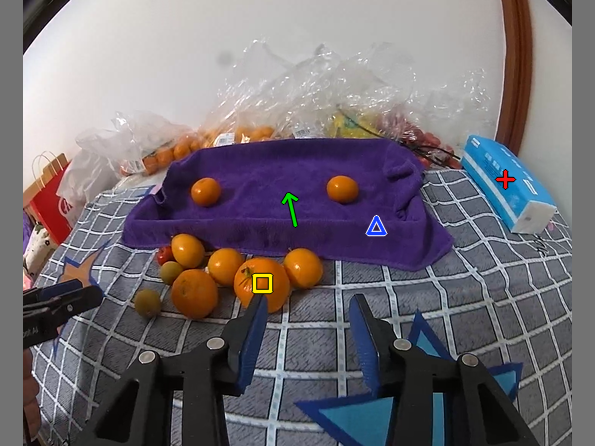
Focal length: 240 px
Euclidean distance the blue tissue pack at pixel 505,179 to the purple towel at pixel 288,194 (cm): 28.6
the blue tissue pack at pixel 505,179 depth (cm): 20.3
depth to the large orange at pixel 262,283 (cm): 16.2
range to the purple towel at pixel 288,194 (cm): 29.9
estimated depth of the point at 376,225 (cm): 19.1
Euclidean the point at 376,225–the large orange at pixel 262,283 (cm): 10.5
